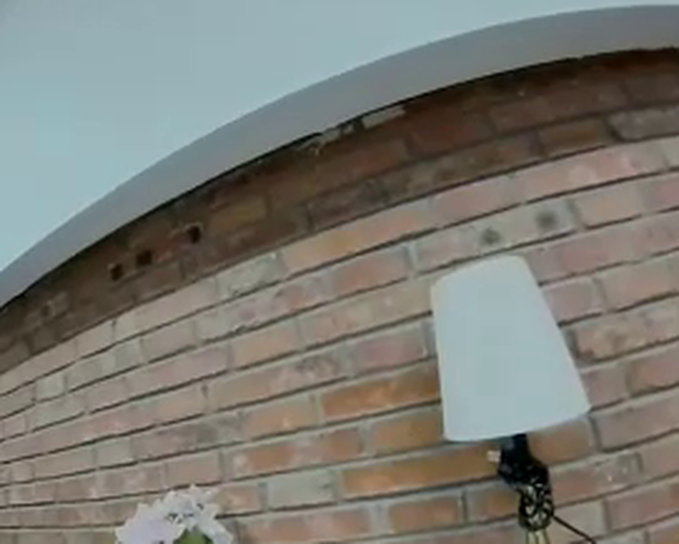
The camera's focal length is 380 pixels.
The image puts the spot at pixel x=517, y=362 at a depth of 35.4 cm.
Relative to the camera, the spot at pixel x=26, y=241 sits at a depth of 60.1 cm.
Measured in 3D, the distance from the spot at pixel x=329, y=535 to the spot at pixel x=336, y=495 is 6.6 cm.
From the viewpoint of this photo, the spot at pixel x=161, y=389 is 60.7 cm away.
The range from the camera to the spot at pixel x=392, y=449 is 49.0 cm.
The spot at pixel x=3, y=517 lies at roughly 63.6 cm from the camera.
